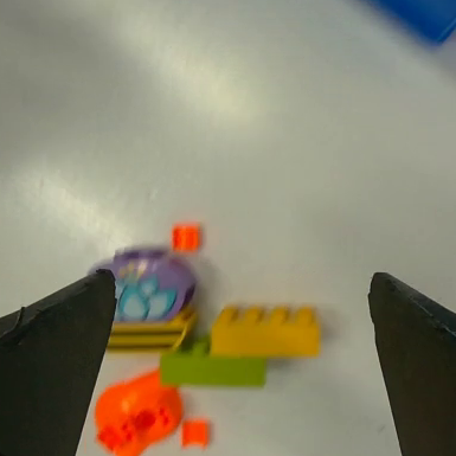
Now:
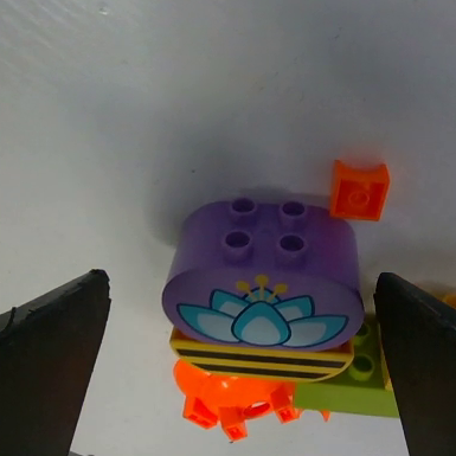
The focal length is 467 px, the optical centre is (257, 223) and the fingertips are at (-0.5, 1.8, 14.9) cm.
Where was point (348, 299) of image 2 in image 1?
[175, 276]
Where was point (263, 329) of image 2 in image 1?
[134, 307]
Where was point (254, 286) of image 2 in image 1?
[128, 270]
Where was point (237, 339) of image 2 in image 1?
[120, 318]
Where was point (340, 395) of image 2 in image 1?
[186, 364]
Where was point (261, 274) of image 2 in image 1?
[132, 263]
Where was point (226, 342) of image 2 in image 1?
[115, 321]
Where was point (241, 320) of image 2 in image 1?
[121, 301]
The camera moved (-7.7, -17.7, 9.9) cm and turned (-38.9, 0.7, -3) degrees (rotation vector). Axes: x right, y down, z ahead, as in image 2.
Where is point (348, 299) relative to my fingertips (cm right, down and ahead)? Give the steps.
Same point in image 1: (175, 276)
Lens distortion: small
With the camera's turn undone = (175, 276) rotated by (38.9, -0.7, 3) degrees = (160, -80)
Shift in y = -80 - 299 = -379 px
Pixels from centre = -80 - 223 = -303 px
Depth = (focal length × move down - pixels from centre × move ahead) / shift = (467 × (-17.7) - (-303) × 9.9) / (-379) = (-8265.9 - (-2999.7)) / (-379) = -5266.2 / (-379) = 13.9 cm
Right of the camera = (x - centre x) × depth / focal length = (348 - 257) × 13.9 / 467 = 2.7 cm
Down from the camera = (y - centre y) × depth / focal length = (299 - 223) × 13.9 / 467 = 2.3 cm
From the fingertips = (right, down, depth) - fingertips = (2.7, 2.3, 13.9) - (-0.5, 1.8, 14.9) = (3.2, 0.5, -1.0) cm
Would closing now pinch that exact spot? maybe
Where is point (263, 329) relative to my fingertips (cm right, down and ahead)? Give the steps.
Same point in image 1: (134, 307)
Lens distortion: small
With the camera's turn undone = (134, 307) rotated by (38.9, -0.7, 3) degrees = (116, -41)
Shift in y = -41 - 329 = -370 px
Pixels from centre = -41 - 223 = -264 px
Depth = (focal length × move down - pixels from centre × move ahead) / shift = (467 × (-17.7) - (-264) × 9.9) / (-370) = (-8265.9 - (-2613.6)) / (-370) = -5652.3 / (-370) = 15.3 cm
Right of the camera = (x - centre x) × depth / focal length = (263 - 257) × 15.3 / 467 = 0.2 cm
Down from the camera = (y - centre y) × depth / focal length = (329 - 223) × 15.3 / 467 = 3.5 cm
From the fingertips = (right, down, depth) - fingertips = (0.2, 3.5, 15.3) - (-0.5, 1.8, 14.9) = (0.7, 1.7, 0.4) cm
Would closing now pinch that exact spot? maybe
